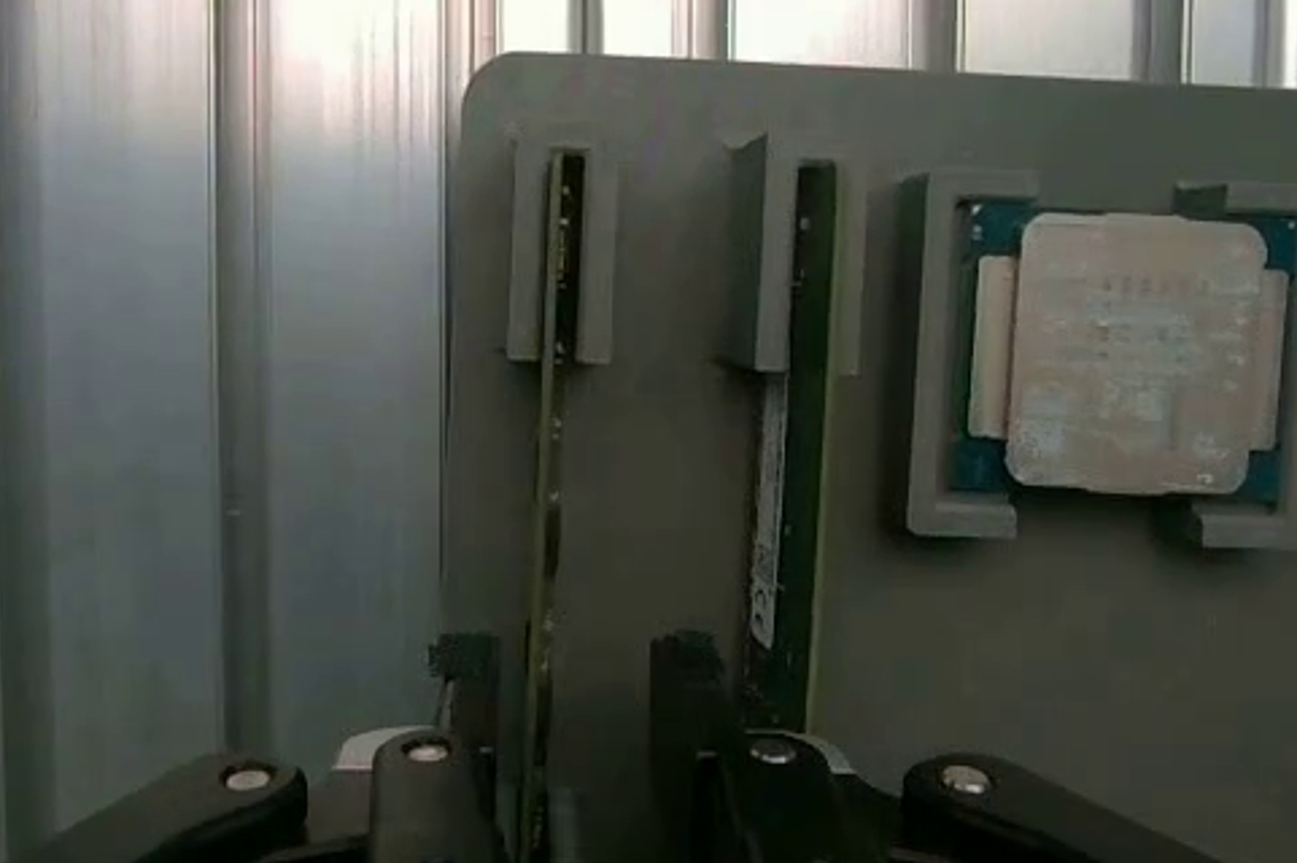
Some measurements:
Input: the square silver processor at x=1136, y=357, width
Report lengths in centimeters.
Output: Looks like 4.3 cm.
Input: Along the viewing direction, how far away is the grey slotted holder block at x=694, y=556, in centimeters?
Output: The depth is 17.8 cm.
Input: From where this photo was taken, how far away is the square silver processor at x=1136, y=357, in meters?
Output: 0.163 m from the camera.
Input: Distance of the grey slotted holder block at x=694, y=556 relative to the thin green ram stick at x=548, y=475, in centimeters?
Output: ~3.1 cm
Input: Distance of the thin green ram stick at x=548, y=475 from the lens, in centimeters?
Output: I'd say 16.8 cm.
